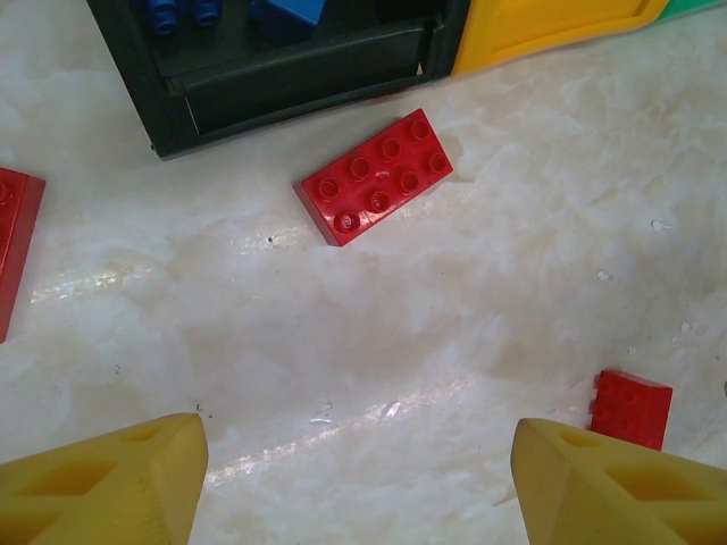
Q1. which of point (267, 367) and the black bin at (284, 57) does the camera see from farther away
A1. The more distant is point (267, 367).

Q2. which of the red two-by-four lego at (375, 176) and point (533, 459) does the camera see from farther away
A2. The more distant is the red two-by-four lego at (375, 176).

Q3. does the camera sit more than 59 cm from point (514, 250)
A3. no

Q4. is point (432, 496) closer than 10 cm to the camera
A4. no

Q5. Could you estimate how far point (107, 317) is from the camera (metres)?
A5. Roughly 0.18 m.

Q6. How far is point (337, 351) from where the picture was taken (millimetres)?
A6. Close to 212 mm.

